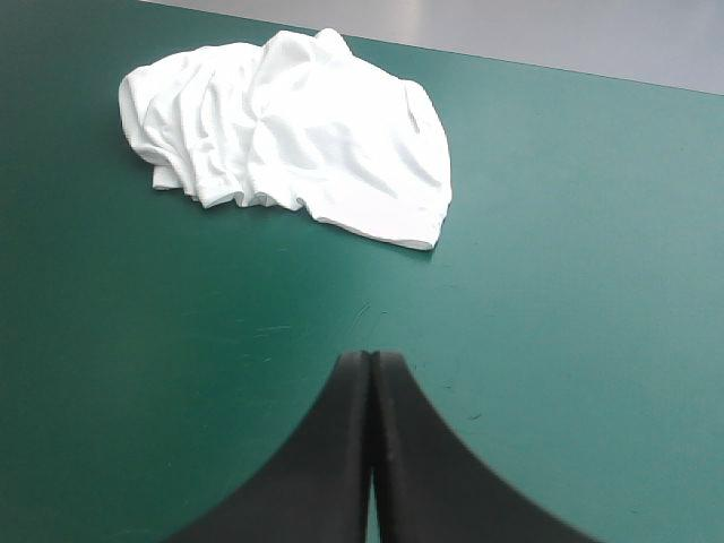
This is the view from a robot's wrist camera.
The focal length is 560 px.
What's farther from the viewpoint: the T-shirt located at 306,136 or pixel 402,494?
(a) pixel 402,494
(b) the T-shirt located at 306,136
b
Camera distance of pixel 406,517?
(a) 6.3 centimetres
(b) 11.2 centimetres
a
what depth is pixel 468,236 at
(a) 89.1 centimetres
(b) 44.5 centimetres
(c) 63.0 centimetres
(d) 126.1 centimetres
b
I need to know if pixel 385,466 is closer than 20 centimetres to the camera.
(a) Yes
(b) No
a
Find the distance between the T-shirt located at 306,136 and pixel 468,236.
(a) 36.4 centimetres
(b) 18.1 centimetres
b
